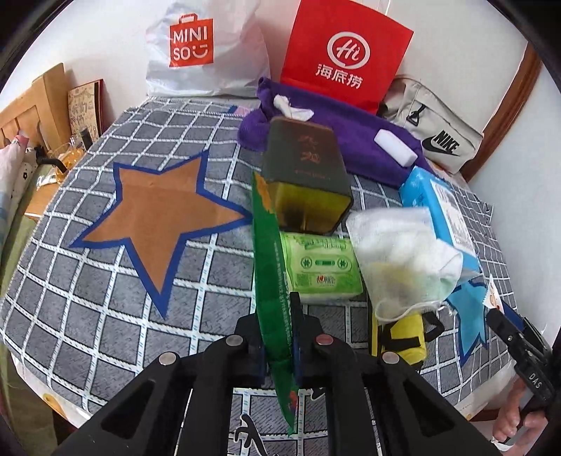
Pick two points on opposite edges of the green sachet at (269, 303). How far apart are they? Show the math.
True size ≈ 1.2 cm
Endpoints: (255, 305), (287, 301)
Apparent size = √((287 - 255)² + (305 - 301)²) = 32 px
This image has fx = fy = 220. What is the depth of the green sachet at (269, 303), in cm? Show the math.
Distance from the camera = focal length · true size / apparent size = 220 · 1.2 / 32 = 8.2 cm
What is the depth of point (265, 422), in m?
0.120
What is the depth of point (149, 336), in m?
0.135
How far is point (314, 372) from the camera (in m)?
0.061
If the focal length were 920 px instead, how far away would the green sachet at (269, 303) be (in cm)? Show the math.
Distance from the camera = focal length · true size / apparent size = 920 · 1.2 / 32 = 34.5 cm
